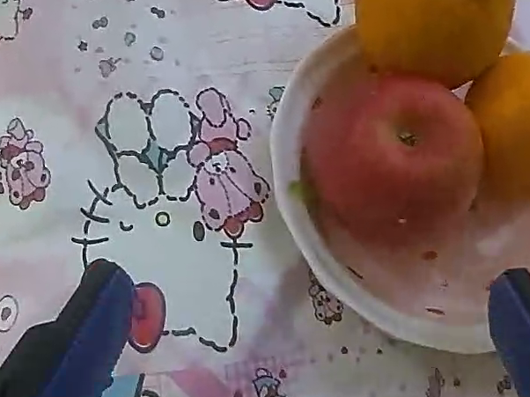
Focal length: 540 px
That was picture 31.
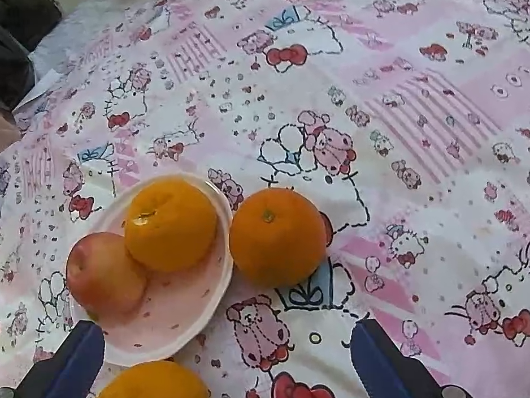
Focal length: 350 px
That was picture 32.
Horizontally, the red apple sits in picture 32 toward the left.
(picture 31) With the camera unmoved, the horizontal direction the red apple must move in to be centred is left.
